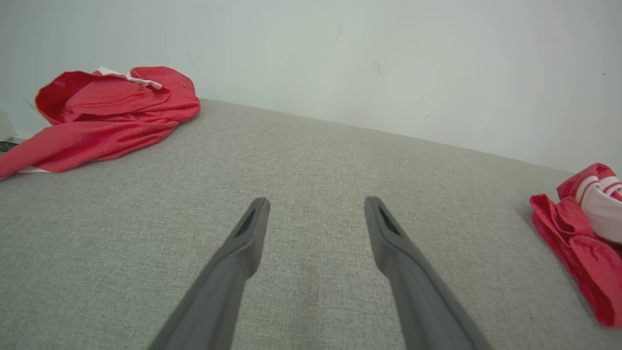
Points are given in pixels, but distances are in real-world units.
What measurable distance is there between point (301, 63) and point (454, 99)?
38.3 cm

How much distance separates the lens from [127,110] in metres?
0.27

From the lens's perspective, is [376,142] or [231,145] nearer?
[231,145]

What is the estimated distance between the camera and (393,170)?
0.988ft

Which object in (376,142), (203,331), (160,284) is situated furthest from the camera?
(376,142)

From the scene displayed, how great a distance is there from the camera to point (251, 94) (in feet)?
1.95

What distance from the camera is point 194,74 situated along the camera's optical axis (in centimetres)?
57.6

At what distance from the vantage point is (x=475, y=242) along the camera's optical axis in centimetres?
22.7

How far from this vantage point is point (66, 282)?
0.14 metres

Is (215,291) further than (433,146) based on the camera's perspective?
No

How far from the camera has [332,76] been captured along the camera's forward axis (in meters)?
0.56

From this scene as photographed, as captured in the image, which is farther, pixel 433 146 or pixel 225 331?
pixel 433 146

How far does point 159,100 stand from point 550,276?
1.530ft

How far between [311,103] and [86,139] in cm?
45.3

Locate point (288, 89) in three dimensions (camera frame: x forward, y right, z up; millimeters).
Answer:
(585, -55, 189)

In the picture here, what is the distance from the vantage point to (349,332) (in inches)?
5.98

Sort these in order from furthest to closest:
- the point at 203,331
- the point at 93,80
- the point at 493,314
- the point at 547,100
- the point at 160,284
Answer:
the point at 547,100 → the point at 93,80 → the point at 493,314 → the point at 160,284 → the point at 203,331

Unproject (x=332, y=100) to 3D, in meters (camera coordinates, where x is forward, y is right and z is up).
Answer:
(0.595, 0.053, 0.166)

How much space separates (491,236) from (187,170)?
12.28 inches

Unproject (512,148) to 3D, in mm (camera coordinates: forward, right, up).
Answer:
(659, 561, 52)

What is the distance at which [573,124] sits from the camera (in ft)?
2.00

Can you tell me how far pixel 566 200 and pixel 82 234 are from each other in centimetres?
45.2

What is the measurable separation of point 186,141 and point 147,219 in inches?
4.87
